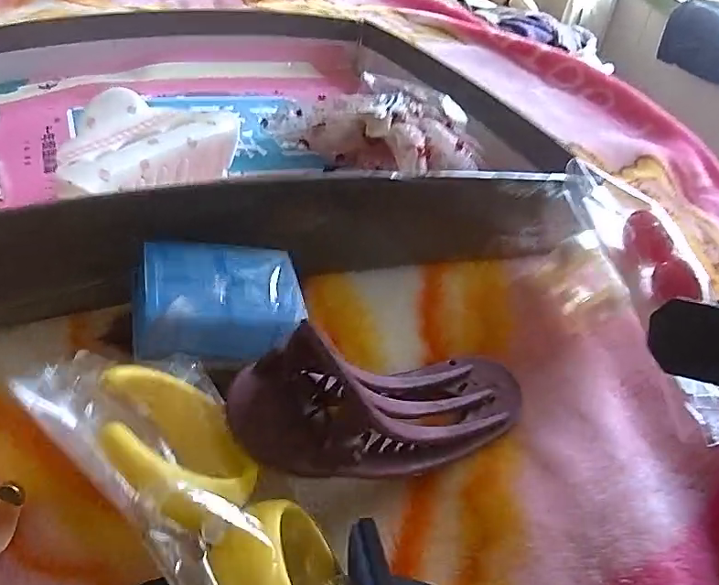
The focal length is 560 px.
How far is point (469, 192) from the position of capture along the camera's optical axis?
0.629 feet

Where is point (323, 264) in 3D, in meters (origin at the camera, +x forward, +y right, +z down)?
(0.185, -0.012, -0.009)

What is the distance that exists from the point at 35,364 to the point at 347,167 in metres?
0.152

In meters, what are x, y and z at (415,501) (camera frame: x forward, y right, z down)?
(0.140, 0.016, 0.054)

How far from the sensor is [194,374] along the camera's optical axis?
122mm

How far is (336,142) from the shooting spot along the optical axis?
0.236 metres

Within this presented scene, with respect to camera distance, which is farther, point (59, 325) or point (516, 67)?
point (516, 67)

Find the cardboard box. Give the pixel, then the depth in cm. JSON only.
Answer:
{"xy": [12, 295], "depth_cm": 13.2}

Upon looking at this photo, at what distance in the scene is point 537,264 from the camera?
23.8 centimetres

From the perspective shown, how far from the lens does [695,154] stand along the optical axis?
0.447 metres

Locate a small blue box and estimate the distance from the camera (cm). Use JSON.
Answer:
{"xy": [213, 304], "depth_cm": 13.4}

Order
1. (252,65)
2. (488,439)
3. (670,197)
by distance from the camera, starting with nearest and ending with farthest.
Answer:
(488,439) < (252,65) < (670,197)

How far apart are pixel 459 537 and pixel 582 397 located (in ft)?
0.260

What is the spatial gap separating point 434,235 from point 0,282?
0.141 metres

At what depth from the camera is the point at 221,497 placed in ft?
0.315

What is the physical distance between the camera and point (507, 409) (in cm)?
16.5

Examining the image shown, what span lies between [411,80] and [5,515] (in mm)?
321

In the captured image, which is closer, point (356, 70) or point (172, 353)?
point (172, 353)

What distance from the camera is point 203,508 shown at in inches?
3.59
